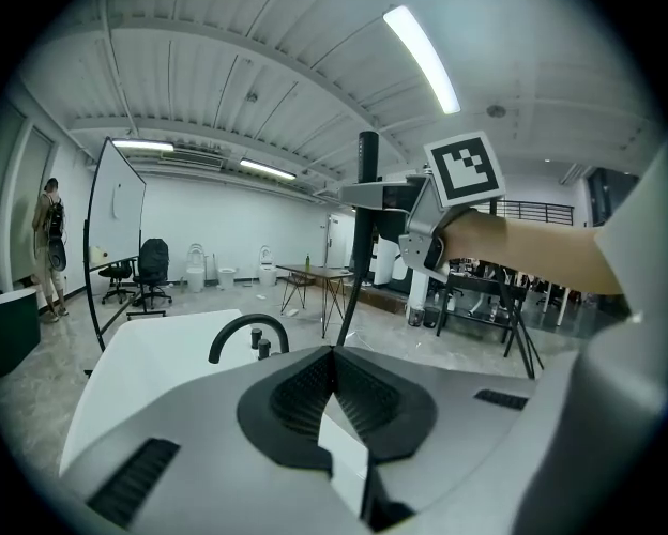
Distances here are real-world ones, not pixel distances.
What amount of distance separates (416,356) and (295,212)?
4.763m

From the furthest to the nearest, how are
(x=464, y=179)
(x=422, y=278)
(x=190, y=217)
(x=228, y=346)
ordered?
(x=190, y=217) → (x=422, y=278) → (x=228, y=346) → (x=464, y=179)

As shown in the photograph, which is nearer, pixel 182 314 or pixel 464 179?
pixel 464 179

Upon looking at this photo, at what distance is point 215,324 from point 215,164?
357.8cm

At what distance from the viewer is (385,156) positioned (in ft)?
8.870

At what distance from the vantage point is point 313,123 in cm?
199.5

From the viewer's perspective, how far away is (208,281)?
11.341 feet

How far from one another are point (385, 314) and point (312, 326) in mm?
1385

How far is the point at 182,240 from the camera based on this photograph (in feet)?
9.598

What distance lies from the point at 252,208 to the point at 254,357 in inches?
171.42

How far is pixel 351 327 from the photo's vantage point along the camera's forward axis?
2231mm

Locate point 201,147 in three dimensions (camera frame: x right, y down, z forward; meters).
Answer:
(-2.628, -2.418, 2.217)

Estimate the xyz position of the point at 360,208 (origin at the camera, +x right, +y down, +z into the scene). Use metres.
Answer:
(0.039, -0.087, 0.229)

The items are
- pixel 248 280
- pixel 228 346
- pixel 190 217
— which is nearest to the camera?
pixel 228 346

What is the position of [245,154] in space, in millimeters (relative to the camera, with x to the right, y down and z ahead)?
(-1887, -2438, 2798)

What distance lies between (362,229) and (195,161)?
4.082 meters

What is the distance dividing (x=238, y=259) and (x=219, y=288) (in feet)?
3.207

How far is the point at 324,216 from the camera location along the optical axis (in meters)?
5.589

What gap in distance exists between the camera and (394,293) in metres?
3.031

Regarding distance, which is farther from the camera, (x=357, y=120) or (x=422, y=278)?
(x=422, y=278)

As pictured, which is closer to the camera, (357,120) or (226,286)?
(357,120)

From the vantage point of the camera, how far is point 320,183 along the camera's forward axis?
13.946 ft

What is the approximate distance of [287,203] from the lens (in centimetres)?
462.5
